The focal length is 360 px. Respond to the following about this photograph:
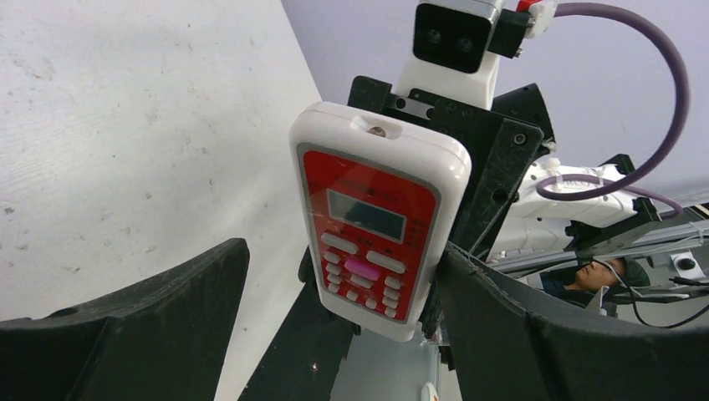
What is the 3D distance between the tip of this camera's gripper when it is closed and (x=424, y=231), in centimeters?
4.5

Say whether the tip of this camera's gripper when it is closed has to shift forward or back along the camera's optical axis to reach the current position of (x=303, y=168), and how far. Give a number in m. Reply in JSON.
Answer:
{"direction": "back", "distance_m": 0.034}

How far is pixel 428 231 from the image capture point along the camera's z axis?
0.374 feet

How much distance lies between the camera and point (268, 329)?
38.9 cm

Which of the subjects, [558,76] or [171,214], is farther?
[558,76]

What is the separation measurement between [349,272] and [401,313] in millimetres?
29

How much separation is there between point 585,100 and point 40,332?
831 mm

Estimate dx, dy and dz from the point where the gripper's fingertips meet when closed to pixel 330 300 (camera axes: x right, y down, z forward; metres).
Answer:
(-0.006, 0.030, 0.029)

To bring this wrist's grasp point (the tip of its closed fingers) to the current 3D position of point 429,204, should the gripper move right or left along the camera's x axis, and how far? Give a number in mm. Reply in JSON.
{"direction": "right", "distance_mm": 27}

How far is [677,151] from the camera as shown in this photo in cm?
70.8

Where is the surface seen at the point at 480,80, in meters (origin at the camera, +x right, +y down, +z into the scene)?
(0.076, -0.074, 0.213)

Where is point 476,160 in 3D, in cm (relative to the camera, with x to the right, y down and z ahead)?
(7.2, -2.5, 20.8)

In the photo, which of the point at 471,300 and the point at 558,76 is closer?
the point at 471,300

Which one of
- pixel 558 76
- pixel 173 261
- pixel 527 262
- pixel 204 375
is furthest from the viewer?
pixel 527 262

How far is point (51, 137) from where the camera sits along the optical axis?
23.9 centimetres

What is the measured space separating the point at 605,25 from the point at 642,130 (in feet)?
0.725

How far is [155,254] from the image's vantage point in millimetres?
288

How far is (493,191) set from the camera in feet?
0.623

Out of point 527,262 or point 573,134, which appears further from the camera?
point 527,262

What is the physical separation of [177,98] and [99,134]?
4.05 inches

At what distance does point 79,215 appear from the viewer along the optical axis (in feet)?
0.795

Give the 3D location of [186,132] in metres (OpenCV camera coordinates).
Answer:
(-0.163, -0.072, 0.355)

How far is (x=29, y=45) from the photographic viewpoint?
0.795 feet

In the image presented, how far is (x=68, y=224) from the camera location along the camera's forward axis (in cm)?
23.5

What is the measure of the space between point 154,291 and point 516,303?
0.086m

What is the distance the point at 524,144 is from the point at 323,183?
127 millimetres

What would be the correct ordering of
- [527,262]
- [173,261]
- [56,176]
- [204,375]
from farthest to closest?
[527,262] > [173,261] > [56,176] > [204,375]
